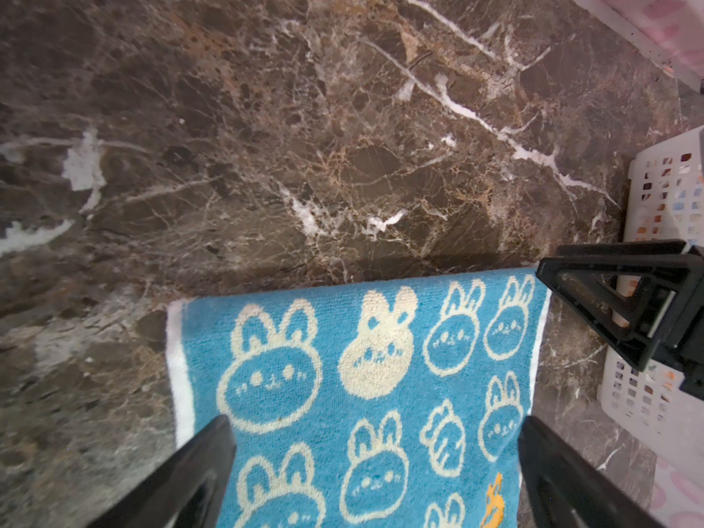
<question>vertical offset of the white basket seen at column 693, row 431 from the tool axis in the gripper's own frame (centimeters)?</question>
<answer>down: 15.2</answer>
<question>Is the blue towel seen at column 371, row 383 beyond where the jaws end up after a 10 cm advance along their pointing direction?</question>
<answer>No.</answer>
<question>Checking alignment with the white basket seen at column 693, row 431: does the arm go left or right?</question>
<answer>right</answer>
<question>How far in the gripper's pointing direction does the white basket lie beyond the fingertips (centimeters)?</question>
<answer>10.6</answer>
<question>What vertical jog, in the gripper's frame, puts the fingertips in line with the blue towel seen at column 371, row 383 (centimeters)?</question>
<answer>down: 5.4</answer>
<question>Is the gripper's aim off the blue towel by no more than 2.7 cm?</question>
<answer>No.</answer>
